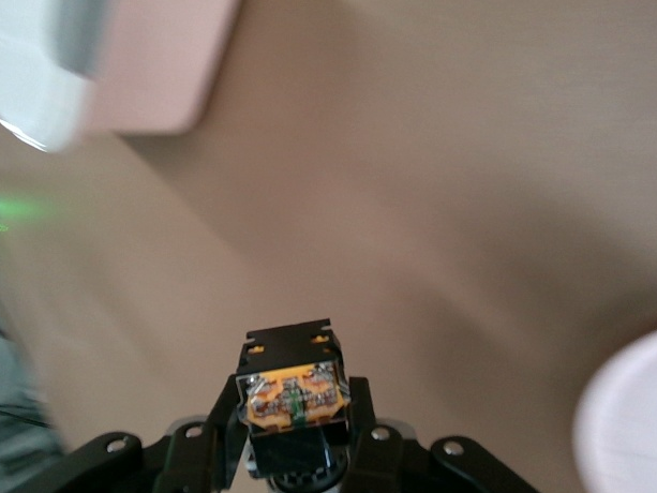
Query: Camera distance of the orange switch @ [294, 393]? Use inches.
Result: About 5.1 inches from the camera.
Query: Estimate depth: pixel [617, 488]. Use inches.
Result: About 10.5 inches from the camera.
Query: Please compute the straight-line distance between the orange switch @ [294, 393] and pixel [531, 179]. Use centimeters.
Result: The distance is about 23.3 centimeters.
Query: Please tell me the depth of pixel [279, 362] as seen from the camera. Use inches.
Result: It's about 5.2 inches away.
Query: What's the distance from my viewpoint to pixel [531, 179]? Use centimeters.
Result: About 28.3 centimeters from the camera.
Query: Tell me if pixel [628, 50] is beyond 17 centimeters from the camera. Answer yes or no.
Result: Yes.
